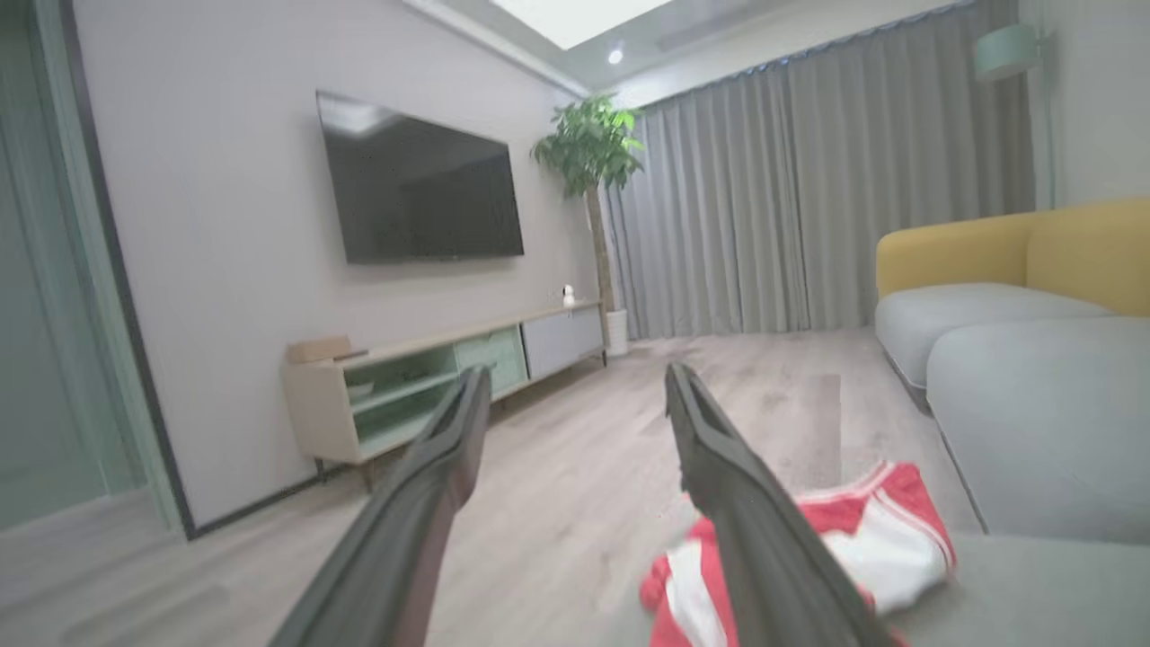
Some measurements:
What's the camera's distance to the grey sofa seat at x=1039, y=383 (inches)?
31.0 in or so.
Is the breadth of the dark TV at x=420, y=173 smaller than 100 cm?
yes
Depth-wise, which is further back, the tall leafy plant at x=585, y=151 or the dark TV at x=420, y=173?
That's the tall leafy plant.
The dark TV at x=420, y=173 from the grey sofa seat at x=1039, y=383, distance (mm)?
That's roughly 2357 mm.
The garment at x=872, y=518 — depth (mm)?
Roughly 385 mm from the viewpoint.
